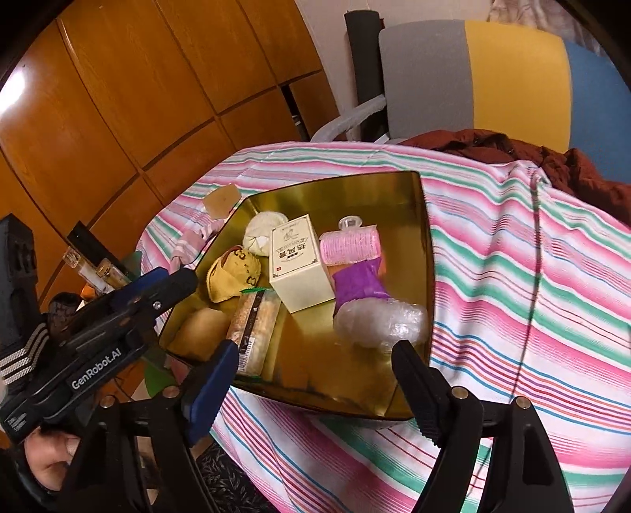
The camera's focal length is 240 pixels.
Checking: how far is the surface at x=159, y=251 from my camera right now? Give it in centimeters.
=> 50.1 cm
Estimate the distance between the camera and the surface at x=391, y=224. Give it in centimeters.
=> 29.4 cm
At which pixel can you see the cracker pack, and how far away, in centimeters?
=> x=255, y=327, 23.3 cm
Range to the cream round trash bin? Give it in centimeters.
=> can't see any cream round trash bin
